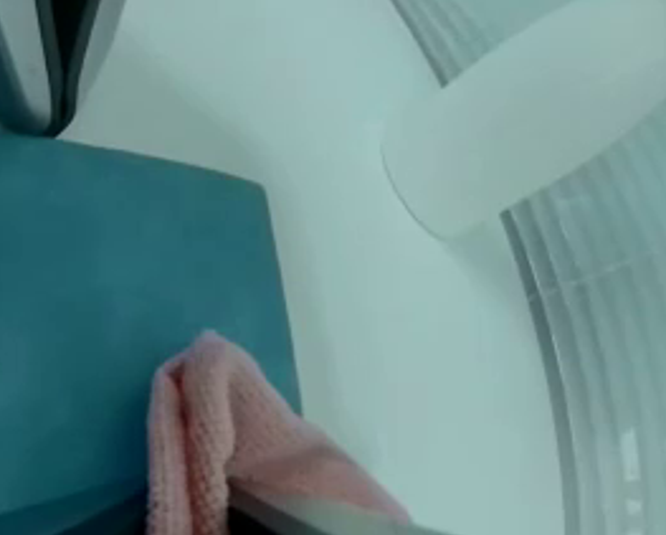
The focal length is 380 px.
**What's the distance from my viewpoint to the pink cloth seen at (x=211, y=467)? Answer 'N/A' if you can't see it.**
3.6 inches

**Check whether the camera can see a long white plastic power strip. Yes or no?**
No

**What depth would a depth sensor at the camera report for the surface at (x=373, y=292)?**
8.6 inches

